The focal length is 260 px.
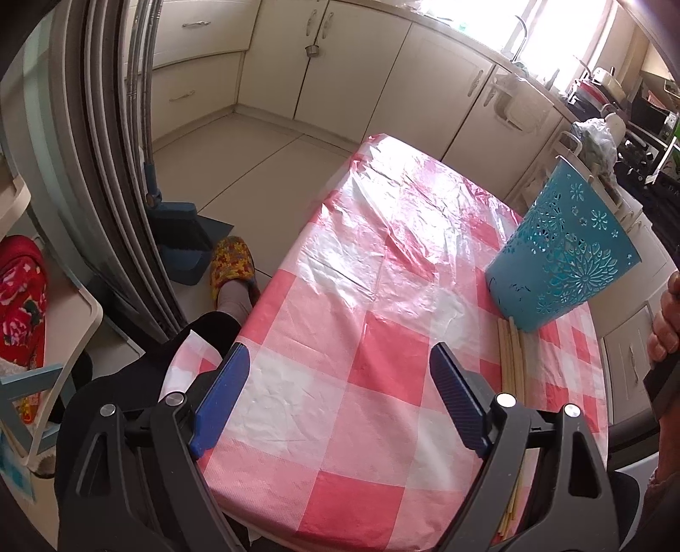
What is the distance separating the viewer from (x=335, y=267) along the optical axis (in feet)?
0.65

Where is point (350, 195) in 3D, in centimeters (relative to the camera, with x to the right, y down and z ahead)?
(1.3, -8.1, 25.6)

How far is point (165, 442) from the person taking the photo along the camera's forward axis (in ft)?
0.16

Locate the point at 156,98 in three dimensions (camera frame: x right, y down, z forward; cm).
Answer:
(-69.1, -67.3, 63.5)

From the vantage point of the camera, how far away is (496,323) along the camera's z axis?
224 millimetres

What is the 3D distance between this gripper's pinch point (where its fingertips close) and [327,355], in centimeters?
2.9

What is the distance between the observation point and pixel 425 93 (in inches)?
33.47

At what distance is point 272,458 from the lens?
0.11 meters

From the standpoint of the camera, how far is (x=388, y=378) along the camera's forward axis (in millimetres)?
158

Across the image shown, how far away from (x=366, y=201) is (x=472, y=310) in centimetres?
15.1

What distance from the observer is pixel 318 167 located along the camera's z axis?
105.9 centimetres

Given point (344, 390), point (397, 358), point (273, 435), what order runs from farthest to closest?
1. point (397, 358)
2. point (344, 390)
3. point (273, 435)

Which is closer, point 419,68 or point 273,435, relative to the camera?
point 273,435

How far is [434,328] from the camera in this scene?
195mm

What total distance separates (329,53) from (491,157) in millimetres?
849

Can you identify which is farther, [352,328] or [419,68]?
[419,68]

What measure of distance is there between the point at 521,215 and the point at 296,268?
106.9 centimetres

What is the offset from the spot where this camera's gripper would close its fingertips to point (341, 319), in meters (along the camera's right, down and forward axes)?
(0.002, -0.006, 0.043)

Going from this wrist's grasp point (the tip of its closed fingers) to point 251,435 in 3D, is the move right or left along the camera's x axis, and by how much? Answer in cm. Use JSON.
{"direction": "left", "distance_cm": 4.5}

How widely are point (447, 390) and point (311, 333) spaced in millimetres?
92

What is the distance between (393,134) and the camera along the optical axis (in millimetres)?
1050

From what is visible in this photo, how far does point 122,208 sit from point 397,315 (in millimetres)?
319

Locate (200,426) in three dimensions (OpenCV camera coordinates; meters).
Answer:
(-0.042, 0.046, 0.062)

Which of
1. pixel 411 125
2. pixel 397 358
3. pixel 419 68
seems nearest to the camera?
pixel 397 358

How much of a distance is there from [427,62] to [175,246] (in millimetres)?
1099

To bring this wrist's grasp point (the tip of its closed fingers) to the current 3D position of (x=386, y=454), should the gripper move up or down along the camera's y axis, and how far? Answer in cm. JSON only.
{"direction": "down", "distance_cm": 7.1}
